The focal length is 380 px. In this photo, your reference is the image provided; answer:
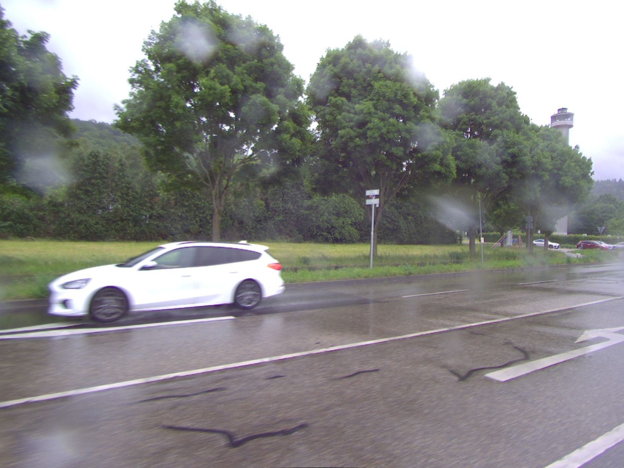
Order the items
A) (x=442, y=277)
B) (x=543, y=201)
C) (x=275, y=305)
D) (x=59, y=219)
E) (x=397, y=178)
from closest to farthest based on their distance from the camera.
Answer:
(x=275, y=305) → (x=442, y=277) → (x=397, y=178) → (x=543, y=201) → (x=59, y=219)

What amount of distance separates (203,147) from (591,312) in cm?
1487

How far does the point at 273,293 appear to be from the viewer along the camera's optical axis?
29.3 ft

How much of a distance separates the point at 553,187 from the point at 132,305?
32376mm

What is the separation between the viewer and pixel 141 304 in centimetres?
746

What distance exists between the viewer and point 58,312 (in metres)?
9.51

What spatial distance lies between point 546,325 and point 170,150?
13.7m

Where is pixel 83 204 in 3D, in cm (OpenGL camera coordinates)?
(-2344, 285, -4017)

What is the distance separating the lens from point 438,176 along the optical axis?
2208 centimetres

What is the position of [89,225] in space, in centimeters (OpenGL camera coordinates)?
(-2272, 83, -4001)

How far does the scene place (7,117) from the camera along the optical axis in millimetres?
12962

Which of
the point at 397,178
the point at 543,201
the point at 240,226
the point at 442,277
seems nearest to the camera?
the point at 442,277

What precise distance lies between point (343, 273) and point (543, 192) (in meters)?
24.6

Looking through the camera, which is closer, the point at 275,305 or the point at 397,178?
the point at 275,305

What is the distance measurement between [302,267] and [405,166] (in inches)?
537

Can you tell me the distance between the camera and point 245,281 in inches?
336

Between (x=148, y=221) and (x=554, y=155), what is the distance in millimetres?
40766

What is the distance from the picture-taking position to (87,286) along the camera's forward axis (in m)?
10.0

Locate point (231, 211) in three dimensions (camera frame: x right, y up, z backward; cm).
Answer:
(-1039, 270, -4968)

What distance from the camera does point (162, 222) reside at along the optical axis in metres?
44.1

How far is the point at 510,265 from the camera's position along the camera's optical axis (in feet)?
65.4

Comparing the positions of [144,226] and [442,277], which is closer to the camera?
[442,277]
